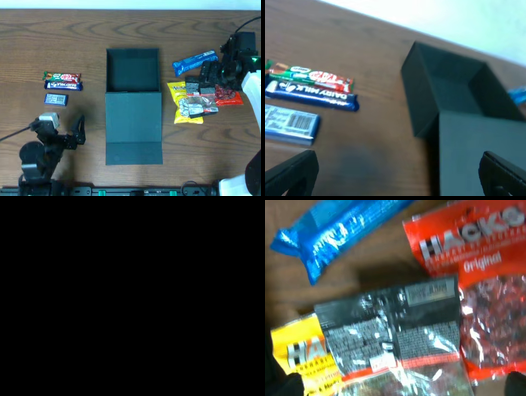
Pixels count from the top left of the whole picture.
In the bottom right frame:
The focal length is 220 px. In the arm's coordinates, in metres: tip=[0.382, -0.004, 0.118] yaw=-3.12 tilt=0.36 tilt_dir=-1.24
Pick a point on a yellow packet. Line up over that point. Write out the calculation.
Yellow packet: at (298, 355)
Spot straight below the gripper: (413, 341)
Offset right in the picture ~ -0.105 m
Offset up in the picture ~ -0.016 m
Picture right, in the arm's axes = (cos(yaw), sin(yaw)) = (cos(-3.12), sin(-3.12)) = (-1.000, -0.022)
Picture up, in the arm's axes = (-sin(yaw), cos(yaw)) = (0.022, -1.000)
Move = offset right * picture right + offset up * picture up = -0.105 * (-1.000, -0.022) + (-0.016) * (0.022, -1.000) = (0.105, 0.018) m
New position = tip + move = (0.382, -0.004) + (0.105, 0.018) = (0.487, 0.014) m
Distance to move = sqrt(0.105**2 + 0.018**2) = 0.107 m
Lined up to begin with (within 0.02 m)? 0.107 >= 0.02, so no
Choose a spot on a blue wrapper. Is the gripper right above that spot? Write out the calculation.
Blue wrapper: at (346, 224)
Spot straight below the gripper: (413, 341)
Offset right in the picture ~ -0.057 m
Offset up in the picture ~ 0.098 m
Picture right, in the arm's axes = (cos(yaw), sin(yaw)) = (cos(-3.12), sin(-3.12)) = (-1.000, -0.022)
Picture up, in the arm's axes = (-sin(yaw), cos(yaw)) = (0.022, -1.000)
Move = offset right * picture right + offset up * picture up = -0.057 * (-1.000, -0.022) + 0.098 * (0.022, -1.000) = (0.059, -0.097) m
New position = tip + move = (0.382, -0.004) + (0.059, -0.097) = (0.441, -0.101) m
Distance to move = sqrt(0.059**2 + (-0.097)**2) = 0.114 m
Lined up (within 0.02 m)? 0.114 >= 0.02, so no
